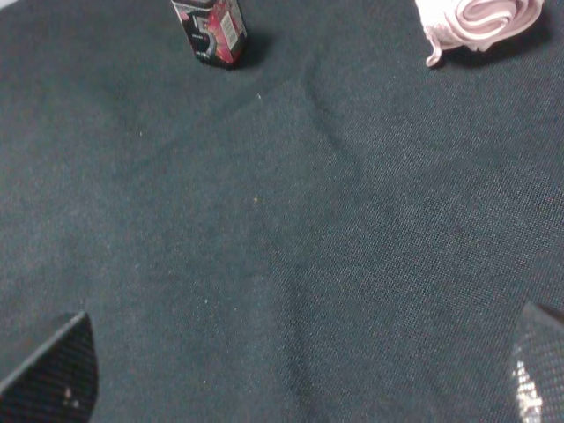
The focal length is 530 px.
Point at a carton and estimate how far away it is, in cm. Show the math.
Pixel: (210, 30)
Edges: (186, 34), (246, 34)
Size in pixels = 246 − 186 = 60 px
True size ≈ 5.5 cm
Depth = focal length × true size ÷ size in pixels = 530 × 5.5 ÷ 60 = 48.6 cm
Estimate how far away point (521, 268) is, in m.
0.360
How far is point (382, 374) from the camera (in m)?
0.343
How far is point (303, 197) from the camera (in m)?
0.416
